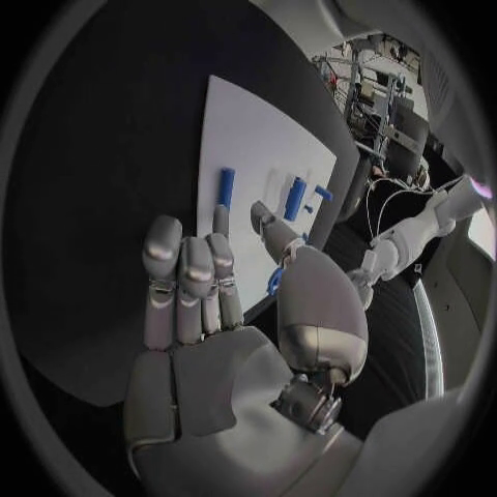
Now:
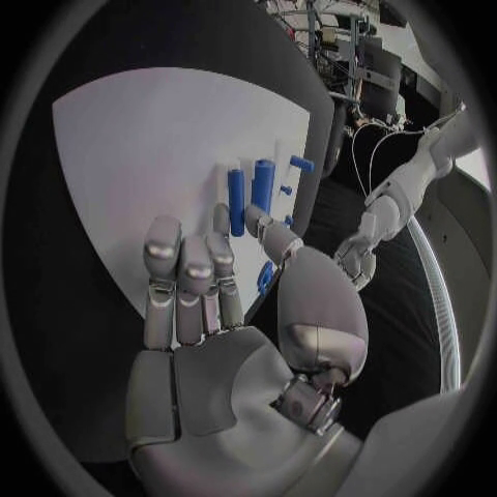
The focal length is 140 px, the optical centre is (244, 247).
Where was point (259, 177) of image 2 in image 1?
[295, 188]
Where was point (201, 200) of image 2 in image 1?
[259, 186]
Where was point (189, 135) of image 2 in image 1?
[265, 144]
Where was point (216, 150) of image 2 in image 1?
[275, 160]
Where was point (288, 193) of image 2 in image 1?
[310, 211]
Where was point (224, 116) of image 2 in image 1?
[283, 141]
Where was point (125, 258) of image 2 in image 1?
[209, 194]
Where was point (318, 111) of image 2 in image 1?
[343, 156]
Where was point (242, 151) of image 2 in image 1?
[287, 168]
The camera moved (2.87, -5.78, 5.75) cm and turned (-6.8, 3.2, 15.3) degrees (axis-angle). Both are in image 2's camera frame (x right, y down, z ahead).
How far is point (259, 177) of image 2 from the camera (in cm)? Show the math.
In image 1: (295, 188)
Lens distortion: too large to triangulate
Depth by eye: about 14.3 cm
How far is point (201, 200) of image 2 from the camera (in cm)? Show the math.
In image 1: (259, 186)
Lens distortion: too large to triangulate
Depth by eye: about 12.4 cm
